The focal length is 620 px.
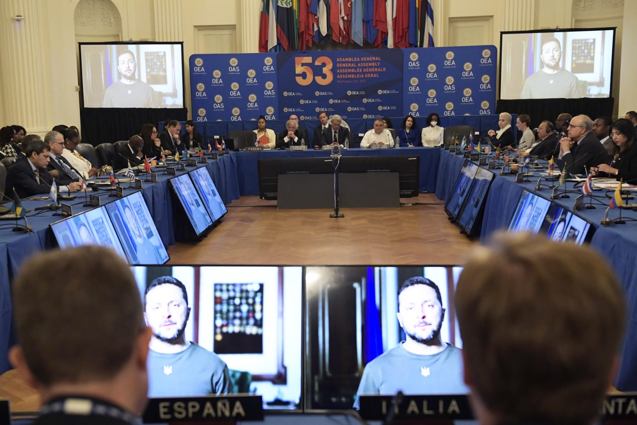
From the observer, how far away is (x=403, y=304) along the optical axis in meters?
1.55

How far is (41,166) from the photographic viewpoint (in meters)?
4.97

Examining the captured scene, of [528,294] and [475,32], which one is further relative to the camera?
[475,32]

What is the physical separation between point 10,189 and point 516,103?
9.64m

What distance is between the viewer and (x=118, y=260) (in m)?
0.74

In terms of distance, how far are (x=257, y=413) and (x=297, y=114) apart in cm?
1106

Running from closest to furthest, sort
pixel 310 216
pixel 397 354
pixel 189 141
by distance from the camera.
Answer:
pixel 397 354, pixel 310 216, pixel 189 141

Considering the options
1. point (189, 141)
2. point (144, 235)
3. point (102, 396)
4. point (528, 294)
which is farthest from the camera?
point (189, 141)

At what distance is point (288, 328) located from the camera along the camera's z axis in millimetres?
1547

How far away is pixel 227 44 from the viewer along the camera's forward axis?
44.3 ft

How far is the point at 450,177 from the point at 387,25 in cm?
590

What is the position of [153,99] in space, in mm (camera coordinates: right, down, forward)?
(-3289, -2241, 12406)

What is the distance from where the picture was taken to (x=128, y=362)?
2.37ft

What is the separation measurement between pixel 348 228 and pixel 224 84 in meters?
6.51

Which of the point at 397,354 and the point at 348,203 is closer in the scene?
the point at 397,354

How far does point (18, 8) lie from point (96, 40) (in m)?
2.71

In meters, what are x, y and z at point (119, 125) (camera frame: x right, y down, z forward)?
(-3.93, -1.71, 12.34)

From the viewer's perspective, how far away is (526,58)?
1205 cm

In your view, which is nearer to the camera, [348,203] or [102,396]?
[102,396]

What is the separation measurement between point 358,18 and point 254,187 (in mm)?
5379

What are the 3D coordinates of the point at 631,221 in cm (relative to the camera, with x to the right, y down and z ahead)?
(158, 4, 314)

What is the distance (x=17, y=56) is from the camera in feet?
33.9

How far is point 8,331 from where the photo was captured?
2.87m
